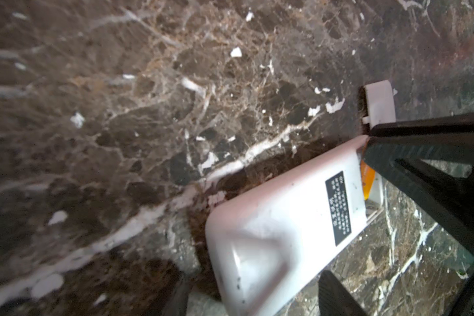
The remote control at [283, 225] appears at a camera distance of 10 cm.
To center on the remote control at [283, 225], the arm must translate right.
